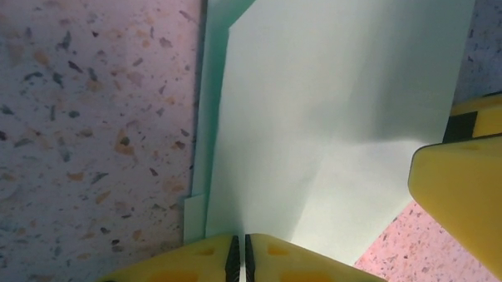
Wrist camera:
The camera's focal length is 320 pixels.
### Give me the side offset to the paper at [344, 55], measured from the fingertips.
30 millimeters right

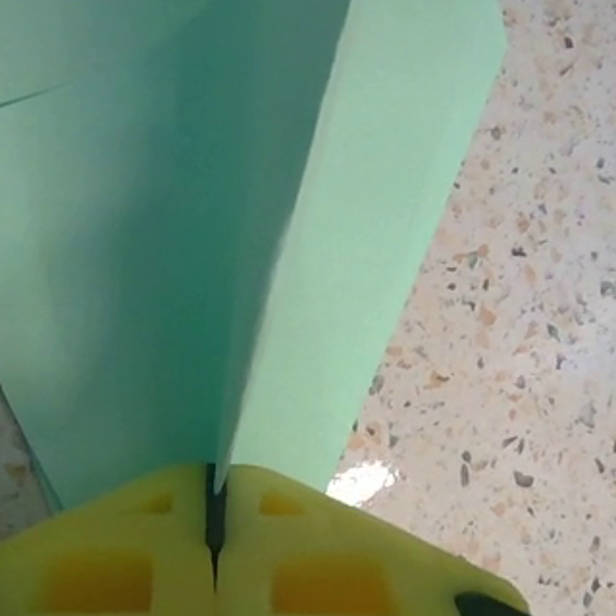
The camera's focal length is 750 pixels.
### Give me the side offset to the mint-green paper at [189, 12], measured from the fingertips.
5 millimeters left

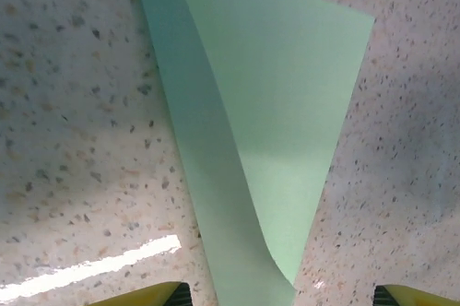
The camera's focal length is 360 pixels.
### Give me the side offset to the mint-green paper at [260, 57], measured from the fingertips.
8 millimeters left

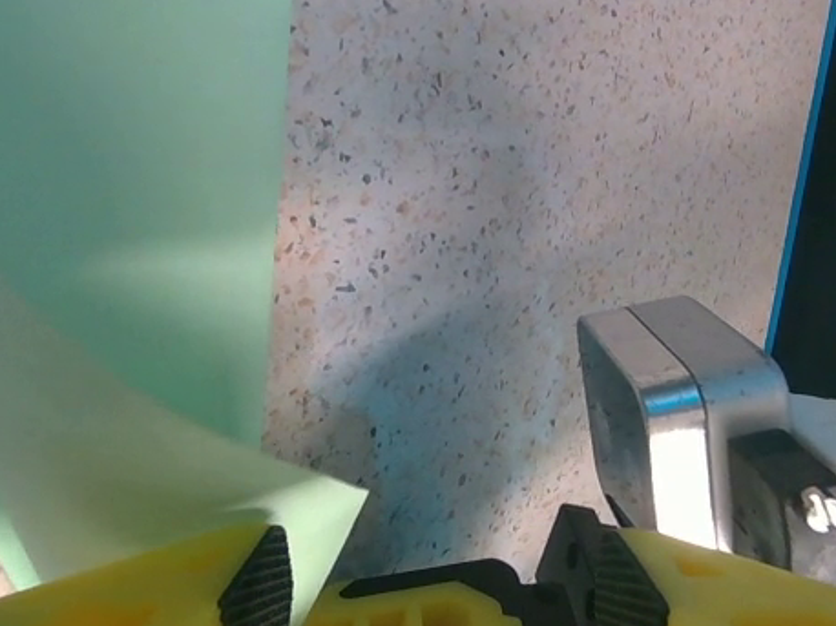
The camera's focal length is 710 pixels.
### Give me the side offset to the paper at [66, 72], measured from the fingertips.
51 millimeters left

